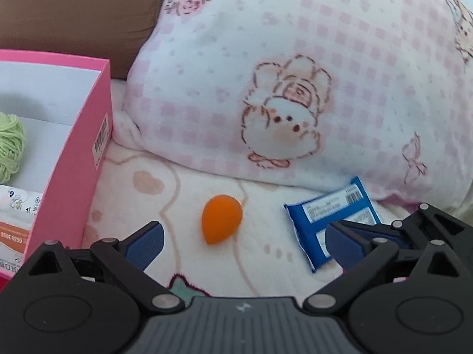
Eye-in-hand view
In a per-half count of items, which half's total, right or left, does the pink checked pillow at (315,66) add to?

right

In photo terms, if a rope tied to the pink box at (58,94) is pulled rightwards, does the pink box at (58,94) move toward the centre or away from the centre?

toward the centre

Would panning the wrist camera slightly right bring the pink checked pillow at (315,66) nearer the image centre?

yes

